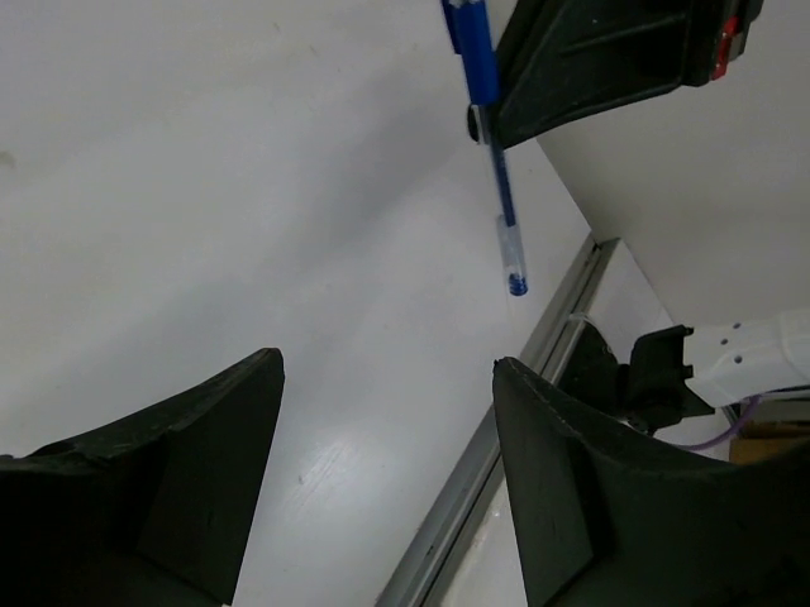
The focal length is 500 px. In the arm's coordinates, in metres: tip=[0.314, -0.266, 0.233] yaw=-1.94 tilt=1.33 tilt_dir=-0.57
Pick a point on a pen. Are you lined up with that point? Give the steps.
Pen: at (490, 139)
Where the gripper would land, going straight down: (179, 434)
Offset right in the image ≈ 0.024 m
Offset up in the image ≈ 0.079 m
Image right, in the arm's axes = (cos(yaw), sin(yaw)) = (cos(-1.94), sin(-1.94)) = (-0.361, -0.933)
Image up, in the arm's axes = (-sin(yaw), cos(yaw)) = (0.933, -0.361)
Move = offset right * image right + offset up * image up = 0.024 * (-0.361, -0.933) + 0.079 * (0.933, -0.361) = (0.065, -0.051) m
New position = tip + move = (0.314, -0.266) + (0.065, -0.051) = (0.379, -0.317) m
Distance to move = sqrt(0.065^2 + (-0.051)^2) = 0.083 m
Lined up (within 0.02 m)? 0.083 >= 0.02, so no
